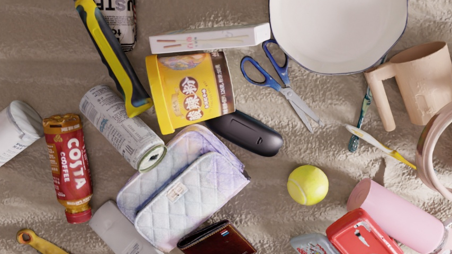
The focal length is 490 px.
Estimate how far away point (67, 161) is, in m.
0.752
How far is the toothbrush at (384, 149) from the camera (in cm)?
78.3
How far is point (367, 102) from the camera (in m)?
0.762
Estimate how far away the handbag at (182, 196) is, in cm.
77.9
